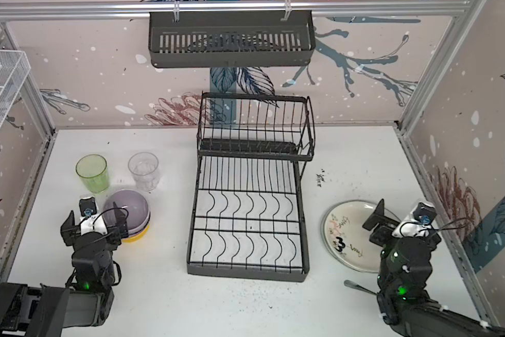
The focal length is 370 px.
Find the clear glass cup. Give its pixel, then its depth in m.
(143, 167), 1.091 m
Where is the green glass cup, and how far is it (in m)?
(92, 169), 1.019 m
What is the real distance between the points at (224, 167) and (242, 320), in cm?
42.7
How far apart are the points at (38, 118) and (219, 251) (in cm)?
72.9
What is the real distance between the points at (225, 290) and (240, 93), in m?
0.60
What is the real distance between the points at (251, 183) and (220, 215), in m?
0.14
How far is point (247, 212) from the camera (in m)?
1.00
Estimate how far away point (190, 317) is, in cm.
85.3
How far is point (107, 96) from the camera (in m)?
1.19
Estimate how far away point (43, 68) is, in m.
1.08
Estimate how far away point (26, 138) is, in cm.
115.9
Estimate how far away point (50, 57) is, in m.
1.08
